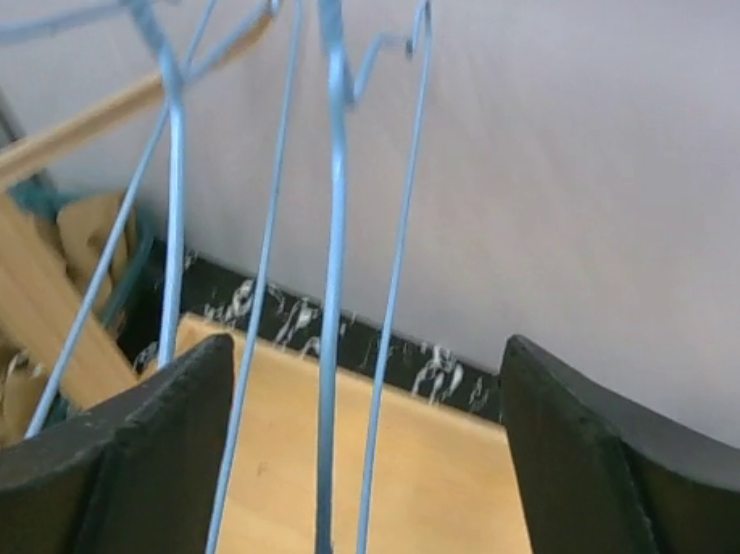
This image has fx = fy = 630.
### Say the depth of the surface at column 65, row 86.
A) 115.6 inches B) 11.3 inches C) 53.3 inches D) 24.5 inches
D)

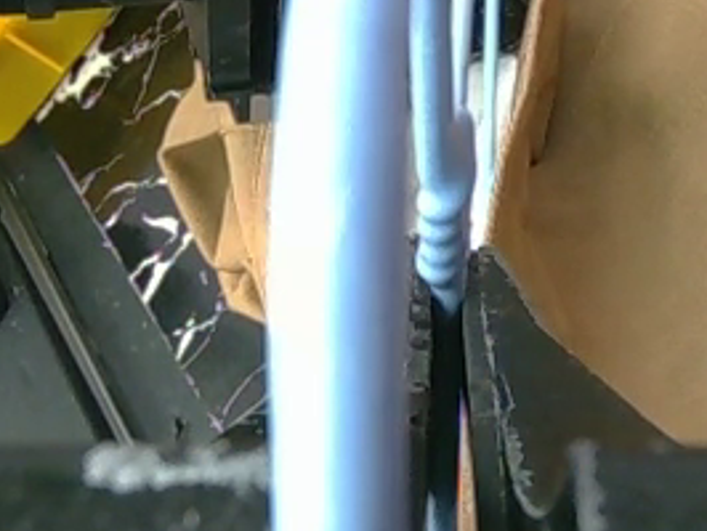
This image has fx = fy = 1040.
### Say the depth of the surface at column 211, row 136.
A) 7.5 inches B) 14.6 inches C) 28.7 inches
B)

